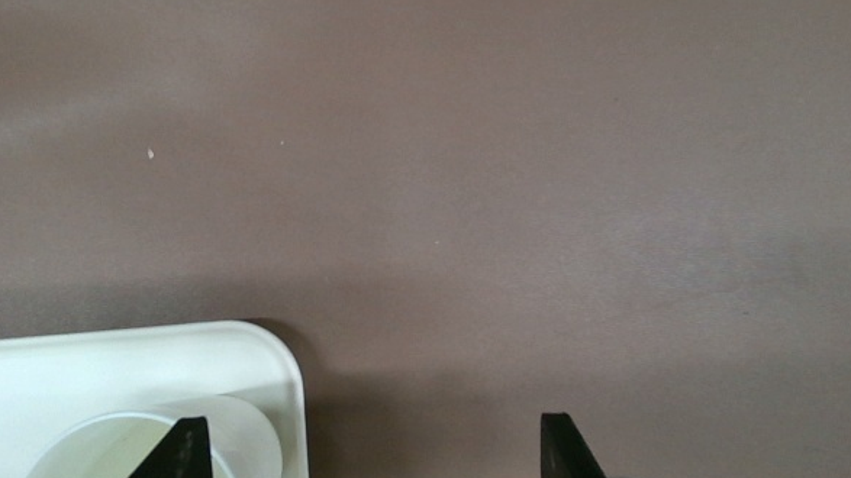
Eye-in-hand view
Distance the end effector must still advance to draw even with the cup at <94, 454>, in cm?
4.5 cm

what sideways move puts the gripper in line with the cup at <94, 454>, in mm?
110 mm to the left

